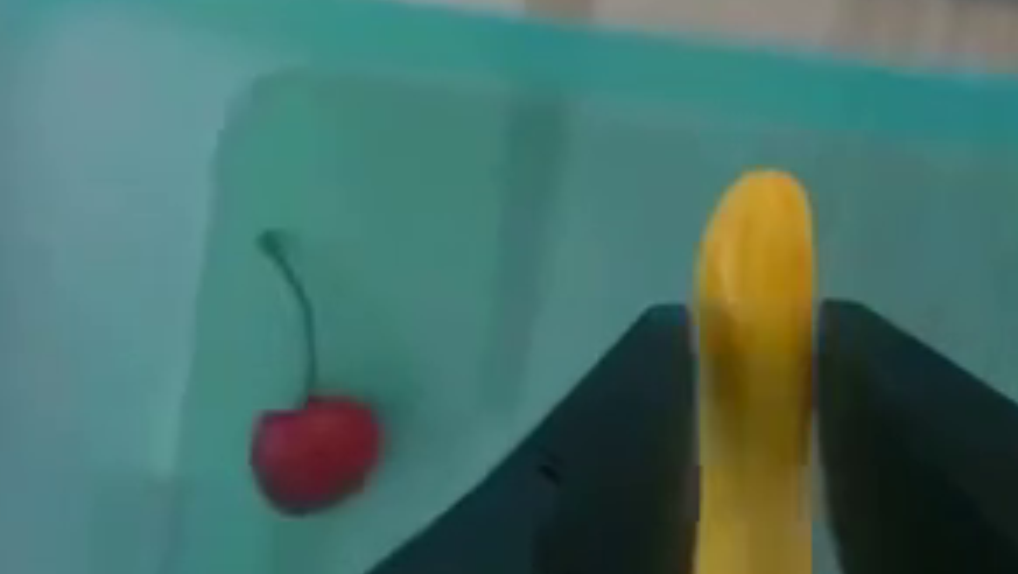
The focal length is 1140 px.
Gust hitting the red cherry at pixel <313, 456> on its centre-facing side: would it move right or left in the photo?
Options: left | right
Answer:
left
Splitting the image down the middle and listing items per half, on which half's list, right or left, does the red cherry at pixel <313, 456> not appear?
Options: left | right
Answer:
right
